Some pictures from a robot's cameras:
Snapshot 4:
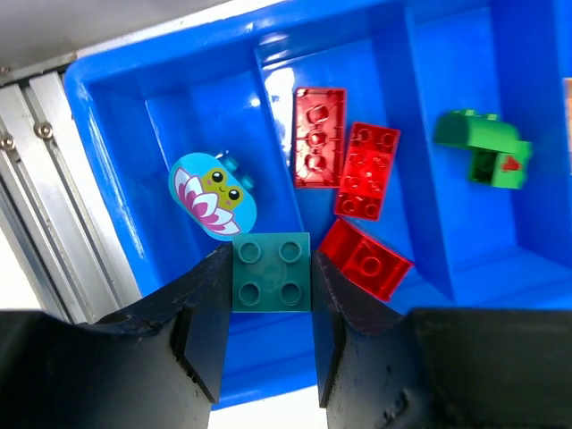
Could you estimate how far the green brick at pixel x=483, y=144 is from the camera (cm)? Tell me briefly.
About 20.9cm from the camera.
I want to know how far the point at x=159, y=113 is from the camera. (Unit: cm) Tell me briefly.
Close to 23.8cm.
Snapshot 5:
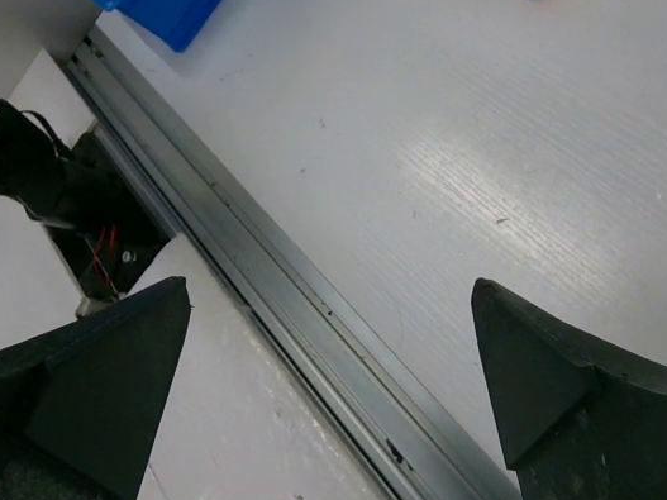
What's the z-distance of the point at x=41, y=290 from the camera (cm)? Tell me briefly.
Approximately 54.0cm.
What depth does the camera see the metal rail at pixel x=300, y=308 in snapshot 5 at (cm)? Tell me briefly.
Close to 37.5cm.
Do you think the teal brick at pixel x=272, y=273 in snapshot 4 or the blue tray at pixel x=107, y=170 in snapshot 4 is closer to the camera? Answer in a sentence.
The teal brick is the nearer one.
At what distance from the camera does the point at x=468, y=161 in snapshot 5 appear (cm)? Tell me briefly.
Roughly 32.2cm from the viewpoint.
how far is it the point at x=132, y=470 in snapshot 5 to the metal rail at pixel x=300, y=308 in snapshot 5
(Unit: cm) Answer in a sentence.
They're about 26.0cm apart.
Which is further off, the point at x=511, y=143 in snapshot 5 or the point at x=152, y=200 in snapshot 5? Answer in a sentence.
That's the point at x=152, y=200 in snapshot 5.
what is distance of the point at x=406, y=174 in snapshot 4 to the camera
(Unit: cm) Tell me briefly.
24.3cm, roughly.
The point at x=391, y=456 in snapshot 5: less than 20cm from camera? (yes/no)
no
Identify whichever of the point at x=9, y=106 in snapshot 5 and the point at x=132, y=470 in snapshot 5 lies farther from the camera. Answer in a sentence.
The point at x=9, y=106 in snapshot 5 is more distant.
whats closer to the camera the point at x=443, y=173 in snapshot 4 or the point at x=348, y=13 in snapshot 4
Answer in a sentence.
It looks like the point at x=348, y=13 in snapshot 4 is nearer.
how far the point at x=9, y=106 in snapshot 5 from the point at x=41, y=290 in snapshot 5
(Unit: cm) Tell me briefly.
Best guess: 23.3cm.
